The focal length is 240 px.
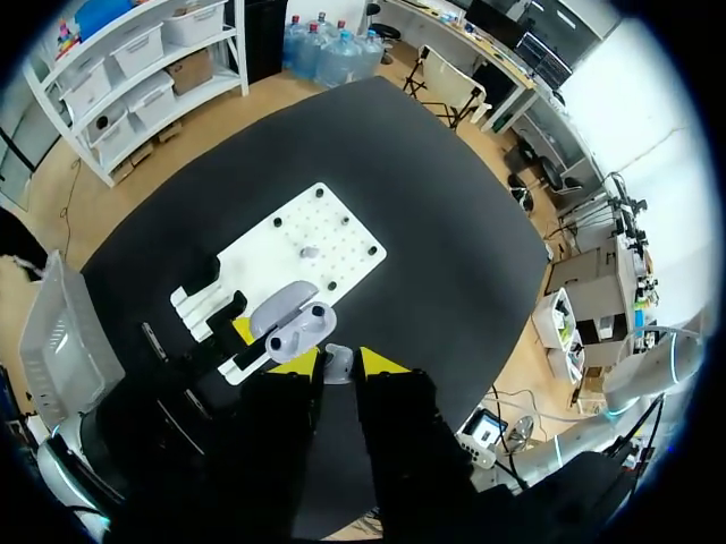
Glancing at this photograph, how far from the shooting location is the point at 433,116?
0.496 m

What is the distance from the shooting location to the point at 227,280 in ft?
0.989

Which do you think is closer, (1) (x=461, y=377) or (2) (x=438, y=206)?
(1) (x=461, y=377)

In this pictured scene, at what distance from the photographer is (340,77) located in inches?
51.85

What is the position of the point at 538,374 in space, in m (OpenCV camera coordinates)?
(1.351, 0.786, 1.171)

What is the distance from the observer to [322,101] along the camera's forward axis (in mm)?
428

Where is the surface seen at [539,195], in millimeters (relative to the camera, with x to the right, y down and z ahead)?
(1872, -680, 1730)

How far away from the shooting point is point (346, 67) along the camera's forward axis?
1.226 metres

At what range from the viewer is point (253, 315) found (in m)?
0.133

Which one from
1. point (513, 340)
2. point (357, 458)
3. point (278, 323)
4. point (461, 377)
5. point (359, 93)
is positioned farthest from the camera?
point (359, 93)

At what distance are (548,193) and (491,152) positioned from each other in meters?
0.912

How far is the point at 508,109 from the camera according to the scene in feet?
4.858

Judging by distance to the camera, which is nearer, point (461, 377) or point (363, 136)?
point (461, 377)

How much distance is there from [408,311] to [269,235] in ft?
0.773

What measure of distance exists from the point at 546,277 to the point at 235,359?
208.3cm

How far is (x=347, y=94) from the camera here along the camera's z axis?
44.8cm

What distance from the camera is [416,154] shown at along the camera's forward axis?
0.439 meters

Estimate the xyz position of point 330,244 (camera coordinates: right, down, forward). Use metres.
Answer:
(-0.026, -0.030, 0.347)

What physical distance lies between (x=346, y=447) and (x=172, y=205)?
1.546 ft

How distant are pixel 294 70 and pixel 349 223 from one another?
1838 millimetres

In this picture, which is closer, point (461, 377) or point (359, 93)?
point (461, 377)

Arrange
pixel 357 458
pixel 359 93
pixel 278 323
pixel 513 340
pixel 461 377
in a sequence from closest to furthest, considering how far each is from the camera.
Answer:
pixel 278 323 → pixel 357 458 → pixel 461 377 → pixel 513 340 → pixel 359 93

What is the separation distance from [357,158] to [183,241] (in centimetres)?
32.9
